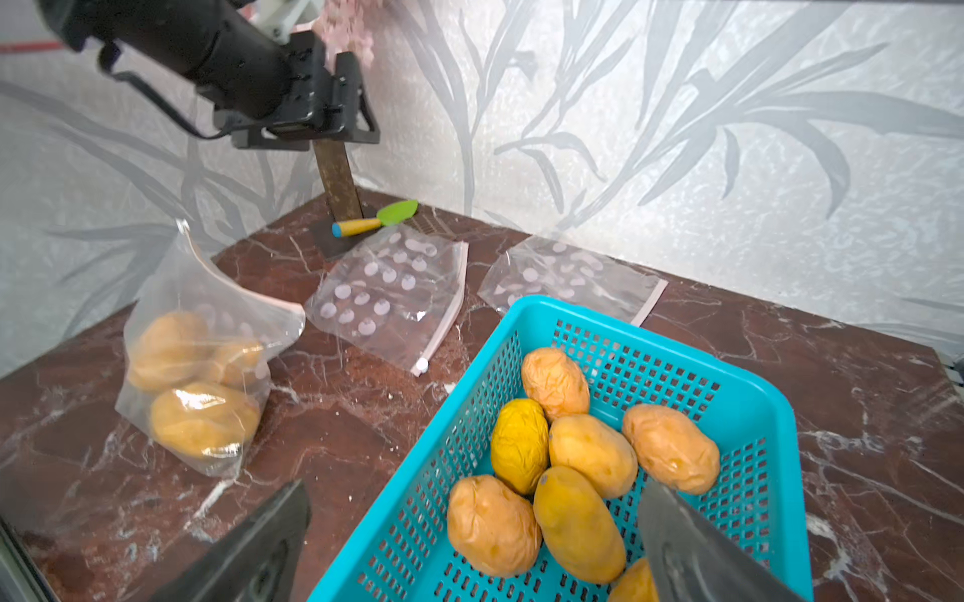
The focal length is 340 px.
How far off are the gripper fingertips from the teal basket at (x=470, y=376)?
0.225 m
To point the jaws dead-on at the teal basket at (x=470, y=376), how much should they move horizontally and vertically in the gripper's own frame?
0.003 m to the left, 0.112 m down
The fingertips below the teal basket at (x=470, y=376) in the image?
yes
